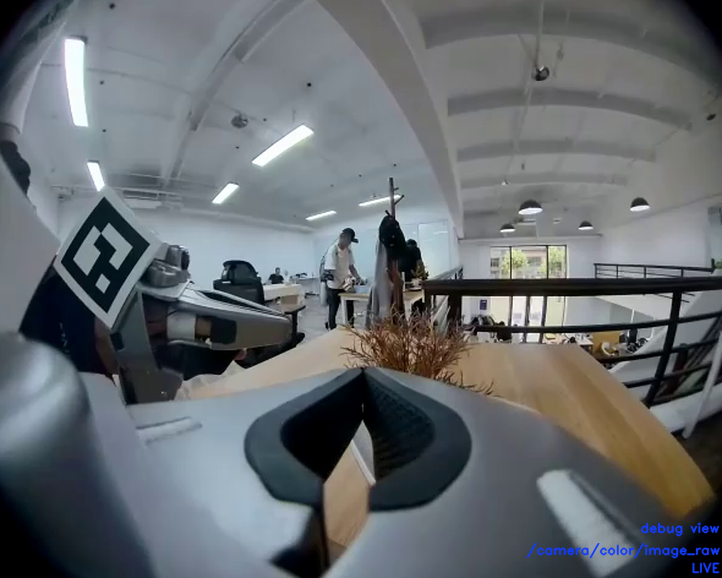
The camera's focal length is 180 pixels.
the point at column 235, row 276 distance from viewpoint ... 1.2 metres
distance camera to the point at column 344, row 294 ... 2.4 metres
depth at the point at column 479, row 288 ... 0.8 metres
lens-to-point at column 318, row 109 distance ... 2.2 metres
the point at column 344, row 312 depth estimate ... 2.5 metres
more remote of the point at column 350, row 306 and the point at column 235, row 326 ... The point at column 350, row 306
